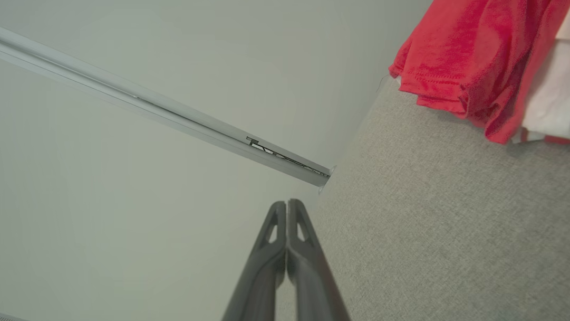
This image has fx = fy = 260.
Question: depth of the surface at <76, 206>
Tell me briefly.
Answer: Around 0.779 m.

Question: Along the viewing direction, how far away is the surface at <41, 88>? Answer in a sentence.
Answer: It's 0.664 m away.

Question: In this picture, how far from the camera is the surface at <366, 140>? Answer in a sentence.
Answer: The surface at <366, 140> sits about 0.387 m away.

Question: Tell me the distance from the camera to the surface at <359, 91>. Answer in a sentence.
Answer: The depth is 0.687 m.

